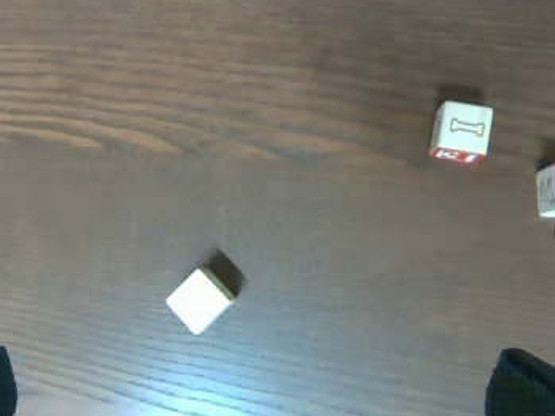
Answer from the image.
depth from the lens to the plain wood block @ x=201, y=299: 33 cm
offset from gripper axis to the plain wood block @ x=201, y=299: left: 3 cm / down: 13 cm
